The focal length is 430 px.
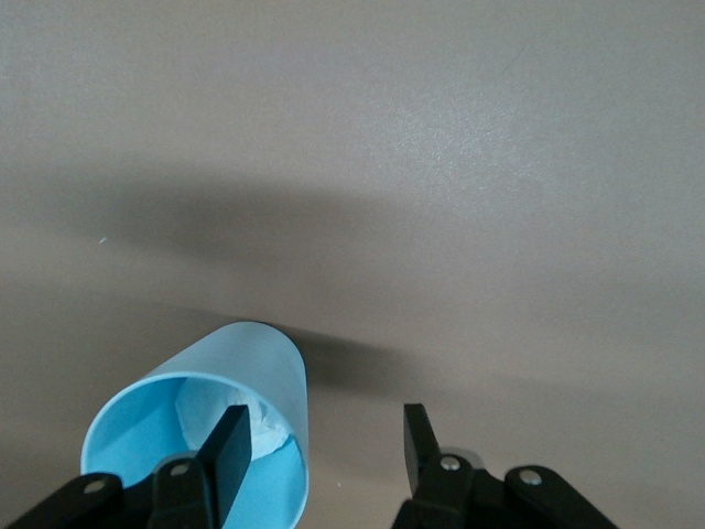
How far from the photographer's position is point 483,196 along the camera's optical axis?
0.20 meters

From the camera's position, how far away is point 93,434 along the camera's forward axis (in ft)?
0.48

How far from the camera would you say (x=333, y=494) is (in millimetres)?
235

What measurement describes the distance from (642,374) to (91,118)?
30.0 cm

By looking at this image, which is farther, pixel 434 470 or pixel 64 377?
pixel 64 377

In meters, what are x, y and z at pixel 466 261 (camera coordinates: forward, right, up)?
(0.208, 0.054, 0.002)

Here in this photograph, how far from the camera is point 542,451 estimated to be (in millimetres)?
229

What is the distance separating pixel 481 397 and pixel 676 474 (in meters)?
0.12

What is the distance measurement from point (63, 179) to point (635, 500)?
34.3 cm

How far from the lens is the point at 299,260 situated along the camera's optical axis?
209mm

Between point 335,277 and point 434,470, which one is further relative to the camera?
point 335,277

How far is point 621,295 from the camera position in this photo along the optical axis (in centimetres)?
21.1

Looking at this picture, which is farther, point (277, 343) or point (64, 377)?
point (64, 377)

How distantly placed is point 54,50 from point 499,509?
0.812ft

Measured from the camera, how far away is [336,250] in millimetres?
208

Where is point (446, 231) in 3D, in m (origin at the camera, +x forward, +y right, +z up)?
(0.206, 0.044, 0.017)

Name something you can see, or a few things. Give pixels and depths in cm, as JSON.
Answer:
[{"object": "cup", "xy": [273, 371], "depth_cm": 16.6}]

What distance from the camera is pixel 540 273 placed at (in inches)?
8.24
